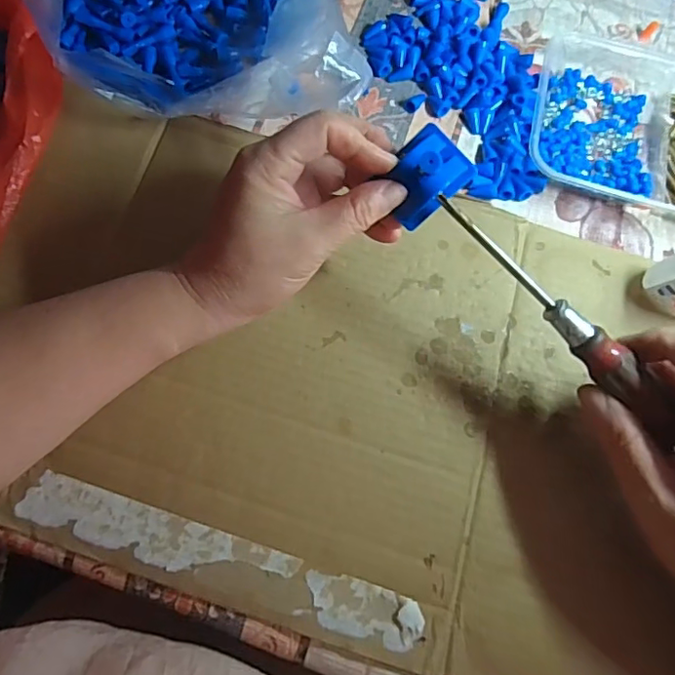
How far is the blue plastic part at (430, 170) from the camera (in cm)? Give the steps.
Edges: (391, 216), (461, 151)
True span ≈ 4.7 cm
Span in pixels = √((461 - 391)² + (216 - 151)²) = 96 px
Focal length ≈ 540 px
Depth = focal length × true span / span in pixels = 540 × 4.7 / 96 = 26.4 cm
